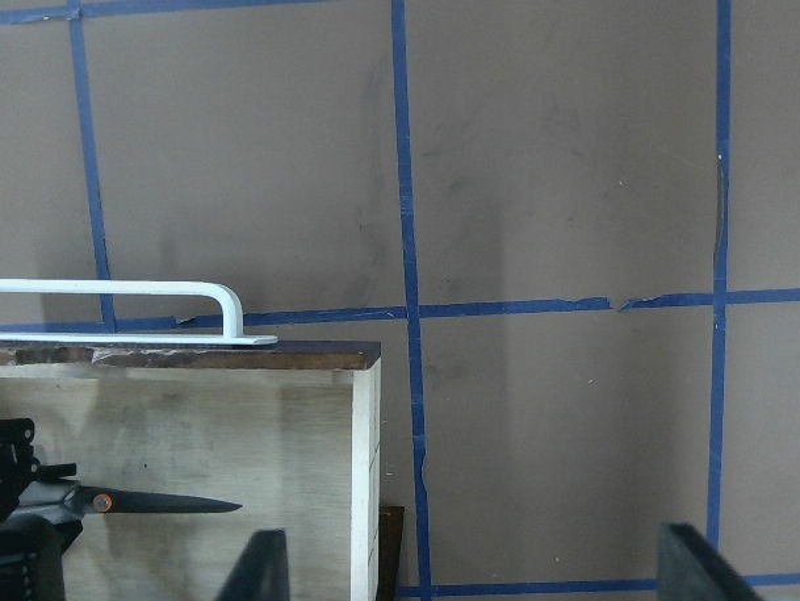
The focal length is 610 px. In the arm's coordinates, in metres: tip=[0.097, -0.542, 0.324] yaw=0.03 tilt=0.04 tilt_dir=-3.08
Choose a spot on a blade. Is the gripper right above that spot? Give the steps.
Blade: at (92, 499)
Spot straight below the gripper: (456, 350)
Offset right in the image ~ -0.223 m
Offset up in the image ~ -0.069 m
Image right, in the arm's axes = (cos(yaw), sin(yaw)) = (cos(0.03), sin(0.03)) = (1.000, 0.030)
Image up, in the arm's axes = (-sin(yaw), cos(yaw)) = (-0.030, 1.000)
Move = offset right * image right + offset up * image up = -0.223 * (1.000, 0.030) + (-0.069) * (-0.030, 1.000) = (-0.221, -0.076) m
Target = tip + move = (0.097, -0.542) + (-0.221, -0.076) = (-0.124, -0.618) m
Distance to move = sqrt((-0.221)**2 + (-0.076)**2) = 0.234 m
Lined up (within 0.02 m)? 0.234 >= 0.02, so no
